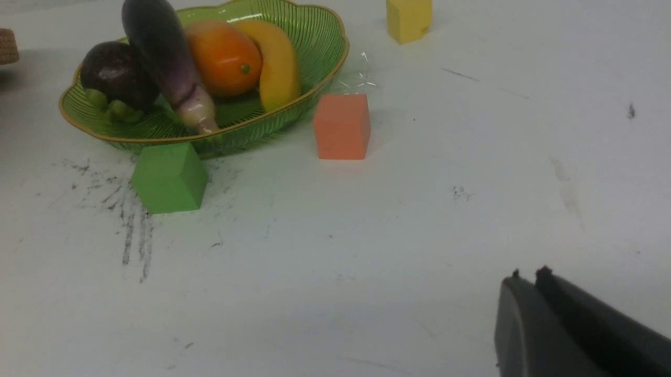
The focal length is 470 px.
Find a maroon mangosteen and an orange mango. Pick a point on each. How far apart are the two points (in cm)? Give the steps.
Maroon mangosteen: at (116, 73), depth ≈ 39.1 cm
Orange mango: at (225, 56), depth ≈ 39.4 cm
Difference in the image plane ≈ 9.0 cm
Depth difference = 39.4 − 39.1 = 0.3 cm
Total distance = √(difference in the image plane² + depth difference²) = √(9.0² + 0.3²) = 9.0 cm
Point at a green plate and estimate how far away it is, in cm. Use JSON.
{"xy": [319, 41], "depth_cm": 45.9}
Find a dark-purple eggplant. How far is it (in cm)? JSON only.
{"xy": [162, 57], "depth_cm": 36.2}
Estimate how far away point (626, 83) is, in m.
0.390
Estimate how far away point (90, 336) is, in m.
0.273
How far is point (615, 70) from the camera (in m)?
0.405
